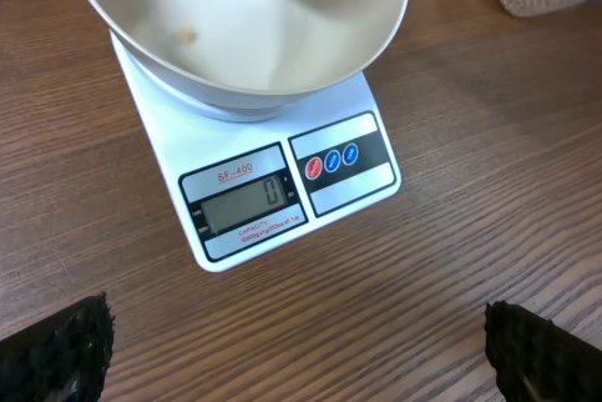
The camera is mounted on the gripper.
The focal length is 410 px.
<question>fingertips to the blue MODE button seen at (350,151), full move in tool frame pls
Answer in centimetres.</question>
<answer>The gripper should go 2.9 centimetres to the right, 3.4 centimetres down and 18.6 centimetres forward.</answer>
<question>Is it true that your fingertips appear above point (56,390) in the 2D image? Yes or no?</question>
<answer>Yes.</answer>
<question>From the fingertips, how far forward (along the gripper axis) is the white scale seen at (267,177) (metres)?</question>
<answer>Looks like 0.159 metres.</answer>
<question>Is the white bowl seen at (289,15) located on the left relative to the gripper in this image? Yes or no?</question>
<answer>Yes.</answer>
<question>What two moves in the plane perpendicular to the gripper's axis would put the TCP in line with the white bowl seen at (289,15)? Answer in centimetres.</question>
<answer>Aligning the claw with the white bowl seen at (289,15) in the gripper frame takes 1.2 centimetres to the left and 5.2 centimetres up.</answer>
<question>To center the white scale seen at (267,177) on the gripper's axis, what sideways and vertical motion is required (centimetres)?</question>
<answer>The alignment correction needed for the white scale seen at (267,177) in the gripper's frame is 2.6 centimetres to the left and 4.0 centimetres down.</answer>
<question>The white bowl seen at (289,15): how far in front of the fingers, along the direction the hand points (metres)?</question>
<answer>0.206 metres.</answer>
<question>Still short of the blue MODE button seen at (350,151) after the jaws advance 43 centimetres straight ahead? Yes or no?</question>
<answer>No.</answer>
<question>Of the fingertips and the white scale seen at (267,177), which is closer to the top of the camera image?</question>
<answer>The white scale seen at (267,177) is closer to the top edge than the fingertips.</answer>
